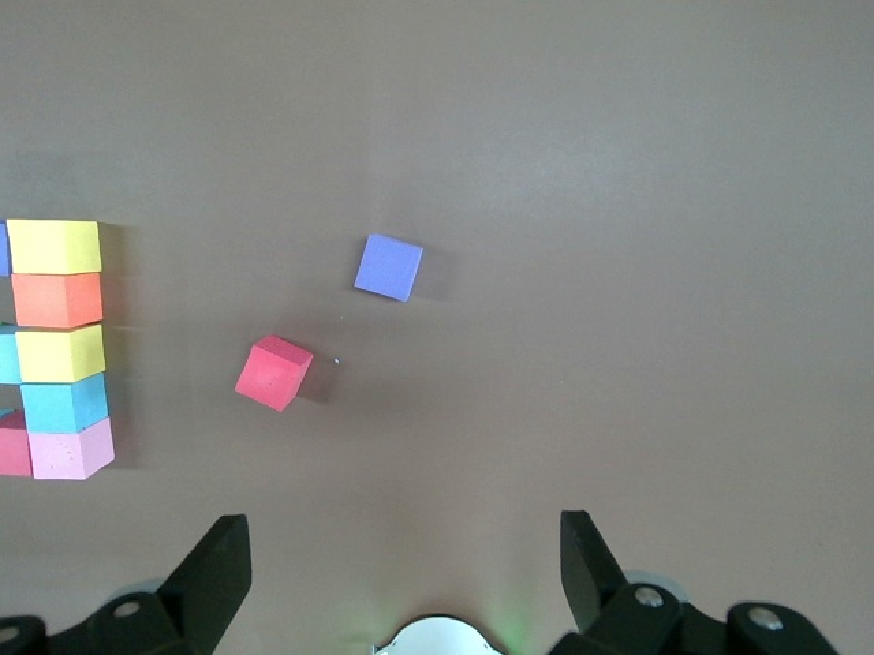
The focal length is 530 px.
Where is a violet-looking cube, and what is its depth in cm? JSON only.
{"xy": [389, 262], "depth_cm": 57.9}
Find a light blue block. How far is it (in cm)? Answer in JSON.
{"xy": [56, 408], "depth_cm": 61.5}
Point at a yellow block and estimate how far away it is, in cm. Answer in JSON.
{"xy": [47, 246], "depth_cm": 58.1}
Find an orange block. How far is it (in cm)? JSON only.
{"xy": [49, 300], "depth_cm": 59.4}
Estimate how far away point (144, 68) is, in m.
0.601
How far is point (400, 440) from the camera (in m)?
0.678
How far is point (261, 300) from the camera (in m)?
0.648
